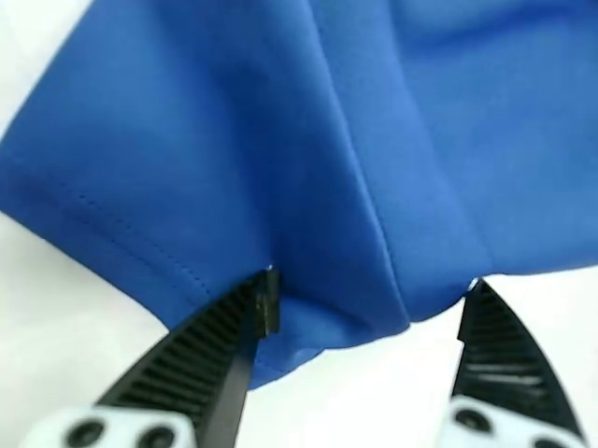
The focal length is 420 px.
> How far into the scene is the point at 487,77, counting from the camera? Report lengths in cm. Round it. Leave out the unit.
11
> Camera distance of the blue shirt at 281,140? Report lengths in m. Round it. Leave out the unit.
0.11
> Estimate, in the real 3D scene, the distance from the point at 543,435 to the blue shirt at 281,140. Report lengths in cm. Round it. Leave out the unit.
9
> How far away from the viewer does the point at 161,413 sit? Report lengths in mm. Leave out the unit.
78
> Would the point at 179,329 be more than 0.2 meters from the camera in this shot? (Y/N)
N.
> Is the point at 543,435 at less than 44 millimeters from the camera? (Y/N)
N.
